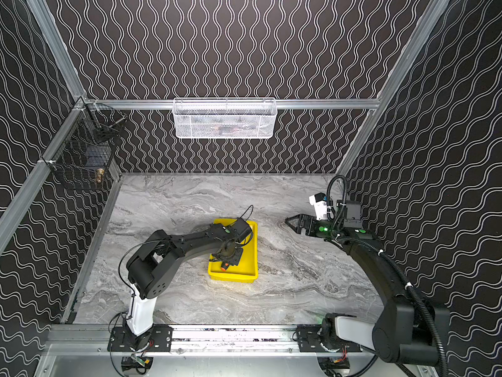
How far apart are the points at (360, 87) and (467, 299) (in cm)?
76.9
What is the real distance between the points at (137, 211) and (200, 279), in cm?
44.3
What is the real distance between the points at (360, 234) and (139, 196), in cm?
92.7
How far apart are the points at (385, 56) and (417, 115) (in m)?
0.24
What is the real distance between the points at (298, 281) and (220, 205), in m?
0.46
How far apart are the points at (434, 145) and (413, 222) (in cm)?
25.7
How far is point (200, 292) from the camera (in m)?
0.86
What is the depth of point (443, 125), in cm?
68.4
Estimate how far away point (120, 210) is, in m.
1.09
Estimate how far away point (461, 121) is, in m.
0.63
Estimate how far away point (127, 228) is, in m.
1.03
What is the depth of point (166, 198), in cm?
113.5
